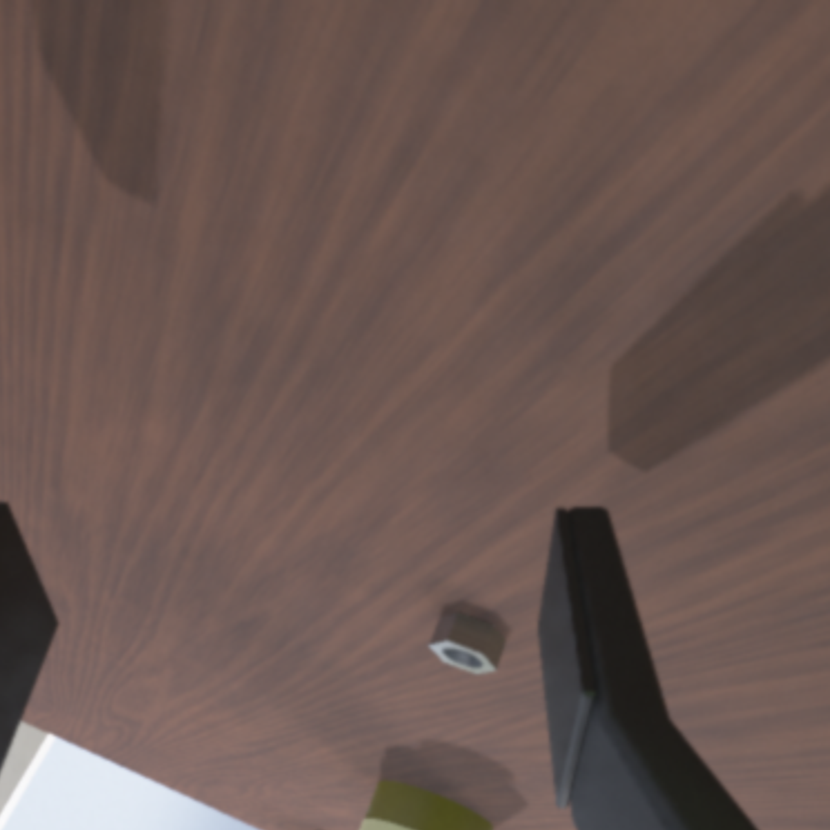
What depth would a depth sensor at the camera report for the nut at (467, 639), in inches? Number only. Answer: 7.0
Project the fingertip-to-spot at pixel (139, 65) vector onto the approach axis: how long is it, in inches? Number only. Answer: 0.7
Are the gripper fingertips closer than 7 inches to the spot at pixel (175, 596)? Answer: yes
Do you know how far the fingertips are from the spot at pixel (101, 121), in inches? Number only. Answer: 2.3
